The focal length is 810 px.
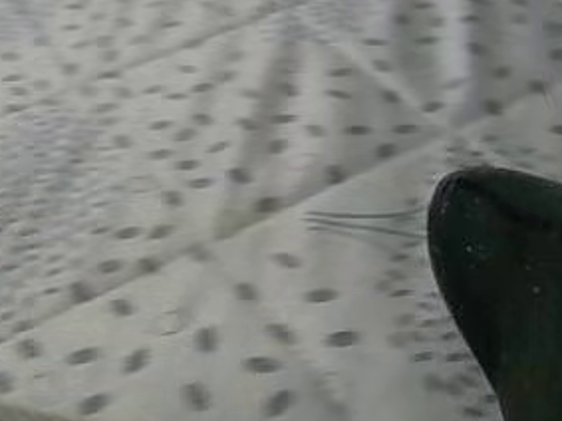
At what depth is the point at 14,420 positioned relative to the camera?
220 mm

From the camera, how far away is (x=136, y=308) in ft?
0.800

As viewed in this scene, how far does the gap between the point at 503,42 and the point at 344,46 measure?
0.063m

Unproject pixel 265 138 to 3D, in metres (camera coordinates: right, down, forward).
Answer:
(-0.006, -0.027, 0.297)

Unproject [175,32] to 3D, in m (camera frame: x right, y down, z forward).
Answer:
(-0.046, -0.078, 0.347)

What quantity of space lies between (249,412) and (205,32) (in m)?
0.183

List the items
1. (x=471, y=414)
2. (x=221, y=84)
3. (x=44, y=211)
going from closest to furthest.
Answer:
(x=471, y=414) → (x=44, y=211) → (x=221, y=84)

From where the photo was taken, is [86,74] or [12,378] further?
[86,74]

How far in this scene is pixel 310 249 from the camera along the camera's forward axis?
0.259m

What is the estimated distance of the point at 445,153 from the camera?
0.948ft

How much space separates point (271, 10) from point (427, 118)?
0.315 ft

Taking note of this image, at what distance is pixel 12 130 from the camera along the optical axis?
0.304 meters

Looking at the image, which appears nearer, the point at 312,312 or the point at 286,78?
the point at 312,312

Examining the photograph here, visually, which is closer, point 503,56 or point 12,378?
point 12,378

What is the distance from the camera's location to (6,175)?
285mm

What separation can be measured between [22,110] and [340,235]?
0.140 m

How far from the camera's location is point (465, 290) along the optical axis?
10.0 cm

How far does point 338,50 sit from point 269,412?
0.166m

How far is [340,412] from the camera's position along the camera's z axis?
221 mm

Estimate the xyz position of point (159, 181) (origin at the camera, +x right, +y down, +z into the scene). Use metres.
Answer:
(-0.043, -0.010, 0.282)

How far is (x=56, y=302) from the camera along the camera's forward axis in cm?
24.6

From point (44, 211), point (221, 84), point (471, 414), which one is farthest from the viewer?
point (221, 84)
